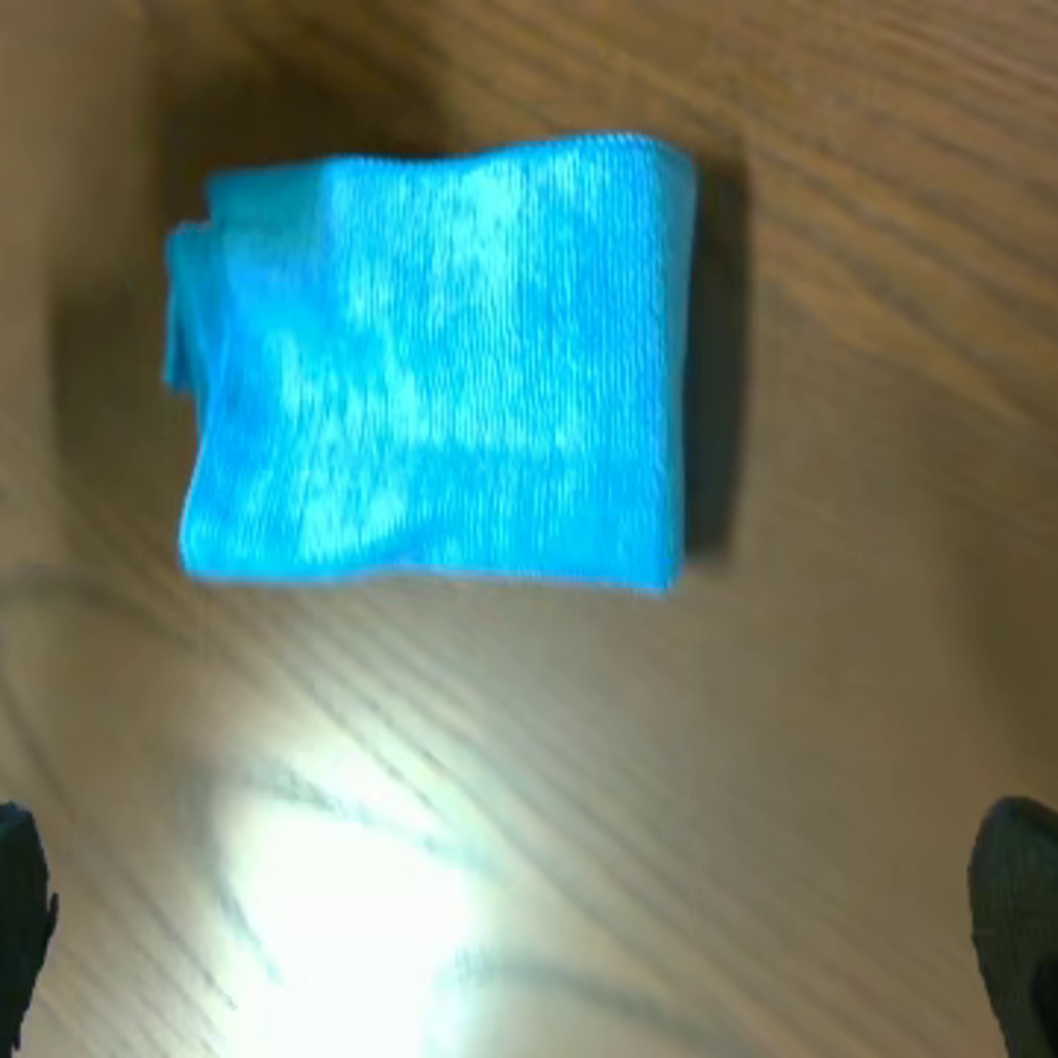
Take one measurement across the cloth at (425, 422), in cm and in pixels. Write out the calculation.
Physical size ≈ 10.9 cm
Edges: (422, 567), (433, 162)
Size in pixels = √((433 − 422)² + (567 − 162)²) = 405 px
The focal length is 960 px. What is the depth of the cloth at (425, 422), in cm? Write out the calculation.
Depth = focal length × physical size / size in pixels = 960 × 10.9 / 405 = 25.8 cm
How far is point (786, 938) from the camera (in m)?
0.25
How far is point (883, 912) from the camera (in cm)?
24.1
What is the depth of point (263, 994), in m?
0.29
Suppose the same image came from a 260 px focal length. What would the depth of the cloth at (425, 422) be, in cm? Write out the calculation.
Depth = focal length × physical size / size in pixels = 260 × 10.9 / 405 = 7.0 cm
